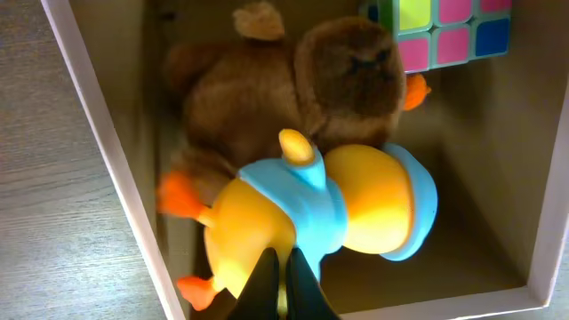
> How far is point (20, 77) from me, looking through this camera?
19.4 cm
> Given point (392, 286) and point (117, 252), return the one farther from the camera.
point (117, 252)
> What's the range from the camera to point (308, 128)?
14.1 cm
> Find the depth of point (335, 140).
14.4 cm
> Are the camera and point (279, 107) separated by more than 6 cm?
yep
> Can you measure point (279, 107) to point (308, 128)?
1.7 cm
